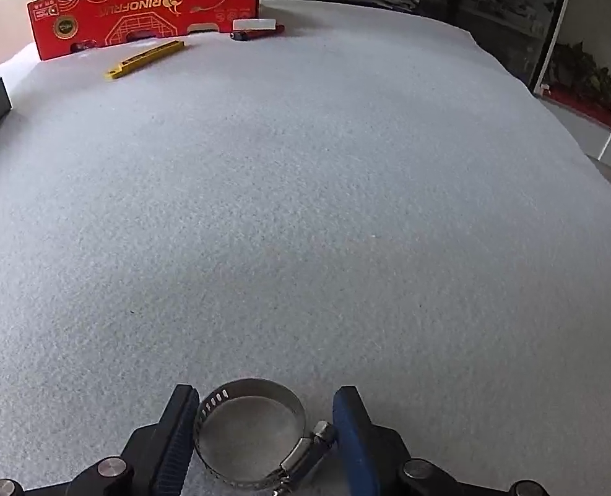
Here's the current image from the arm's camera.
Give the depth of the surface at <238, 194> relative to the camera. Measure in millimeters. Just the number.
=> 196
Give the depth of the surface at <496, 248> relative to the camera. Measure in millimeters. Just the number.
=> 193
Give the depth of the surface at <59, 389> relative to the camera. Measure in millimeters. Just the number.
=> 113
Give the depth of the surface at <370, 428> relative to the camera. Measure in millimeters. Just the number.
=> 92
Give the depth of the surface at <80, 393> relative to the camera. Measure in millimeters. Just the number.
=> 114
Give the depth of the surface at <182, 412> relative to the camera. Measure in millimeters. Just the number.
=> 95
